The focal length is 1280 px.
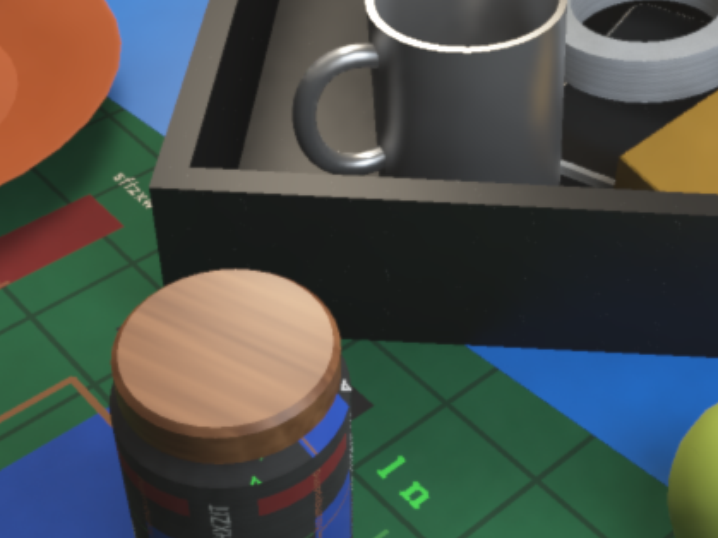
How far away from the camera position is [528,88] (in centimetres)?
50.1

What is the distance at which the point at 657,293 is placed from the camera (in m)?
0.48

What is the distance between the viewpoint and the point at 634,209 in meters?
0.46

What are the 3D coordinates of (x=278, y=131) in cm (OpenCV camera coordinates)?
(-3.8, -6.6, 61.0)

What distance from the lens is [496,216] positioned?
1.525 feet

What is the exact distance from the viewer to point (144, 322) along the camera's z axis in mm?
371

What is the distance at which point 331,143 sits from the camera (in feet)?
1.98

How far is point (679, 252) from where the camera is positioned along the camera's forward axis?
469 mm

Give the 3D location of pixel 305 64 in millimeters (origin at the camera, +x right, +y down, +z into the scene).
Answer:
(-27, -104, 650)

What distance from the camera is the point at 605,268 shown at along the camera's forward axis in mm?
478

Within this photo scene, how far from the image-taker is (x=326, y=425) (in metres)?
0.36
